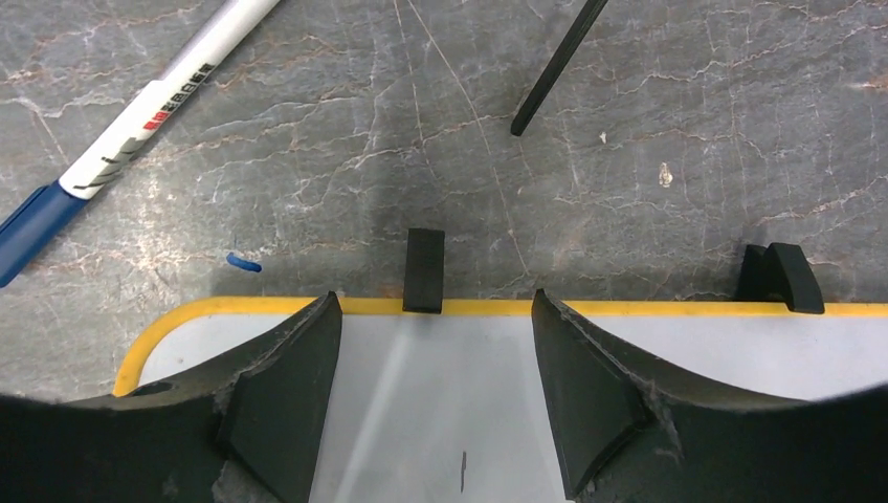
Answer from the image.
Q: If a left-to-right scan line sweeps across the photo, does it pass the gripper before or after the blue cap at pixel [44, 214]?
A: After.
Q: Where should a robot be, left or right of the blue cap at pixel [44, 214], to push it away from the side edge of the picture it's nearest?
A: Left.
